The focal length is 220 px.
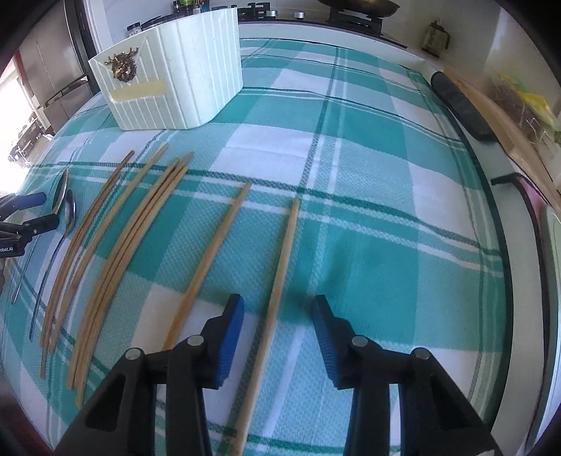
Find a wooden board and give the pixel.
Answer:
[507, 135]

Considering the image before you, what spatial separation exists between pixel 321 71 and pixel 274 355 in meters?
0.395

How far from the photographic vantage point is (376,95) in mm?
241

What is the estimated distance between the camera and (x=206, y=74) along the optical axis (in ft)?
0.504

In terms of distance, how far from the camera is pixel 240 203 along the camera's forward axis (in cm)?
15.3

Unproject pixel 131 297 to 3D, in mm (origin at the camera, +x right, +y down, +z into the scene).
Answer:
(-101, 38, 122)

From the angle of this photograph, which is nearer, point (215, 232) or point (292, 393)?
point (292, 393)

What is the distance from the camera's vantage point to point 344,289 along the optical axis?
4.99 inches

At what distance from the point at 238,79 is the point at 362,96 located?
17.0 cm

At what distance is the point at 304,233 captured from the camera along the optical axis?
14.3 centimetres

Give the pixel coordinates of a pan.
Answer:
(361,7)

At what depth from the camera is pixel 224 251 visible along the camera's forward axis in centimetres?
13.7

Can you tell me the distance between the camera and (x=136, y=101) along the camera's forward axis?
0.161m

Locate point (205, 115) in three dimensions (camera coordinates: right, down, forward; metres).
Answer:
(-0.075, -0.134, 0.190)

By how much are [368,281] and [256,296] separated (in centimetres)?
7.2

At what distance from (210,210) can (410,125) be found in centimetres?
26.3

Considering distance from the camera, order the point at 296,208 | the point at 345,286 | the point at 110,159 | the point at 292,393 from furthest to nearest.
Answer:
the point at 110,159 > the point at 296,208 > the point at 345,286 > the point at 292,393

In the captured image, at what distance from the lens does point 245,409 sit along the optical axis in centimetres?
9.6

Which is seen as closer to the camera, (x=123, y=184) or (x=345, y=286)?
(x=345, y=286)
